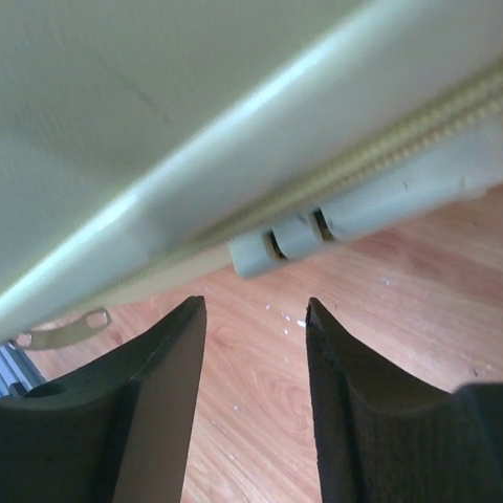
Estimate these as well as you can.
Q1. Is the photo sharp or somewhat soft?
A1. The photo is somewhat soft, with little fine detail.

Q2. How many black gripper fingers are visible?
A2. There are two black gripper fingers.

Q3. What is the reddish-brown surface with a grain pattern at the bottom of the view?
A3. A wood-look floor

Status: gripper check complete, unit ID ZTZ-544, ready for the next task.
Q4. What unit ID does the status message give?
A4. The unit ID is ZTZ-544.

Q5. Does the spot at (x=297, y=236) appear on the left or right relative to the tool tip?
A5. Right.

